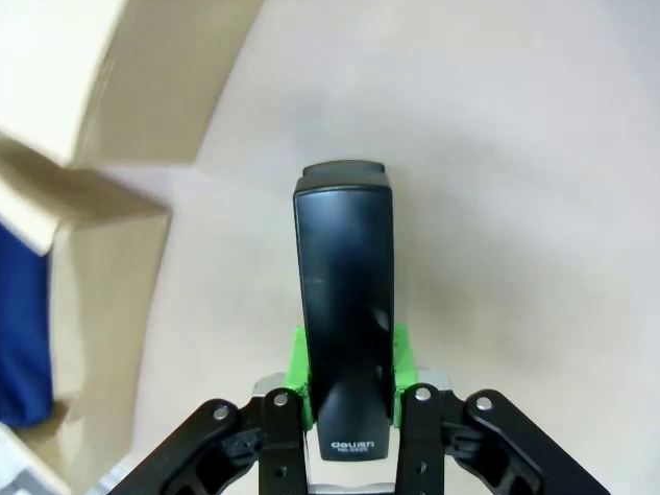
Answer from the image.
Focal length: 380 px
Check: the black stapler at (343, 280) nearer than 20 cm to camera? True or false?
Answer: True.
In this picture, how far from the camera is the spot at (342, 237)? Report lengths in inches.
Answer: 4.2 in.
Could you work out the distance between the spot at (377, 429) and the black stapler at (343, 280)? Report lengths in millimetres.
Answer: 59 mm.
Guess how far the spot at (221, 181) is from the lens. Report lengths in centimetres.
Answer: 20.2 cm.
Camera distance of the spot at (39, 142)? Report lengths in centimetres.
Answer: 11.8 cm.
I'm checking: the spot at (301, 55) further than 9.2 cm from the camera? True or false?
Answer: True.
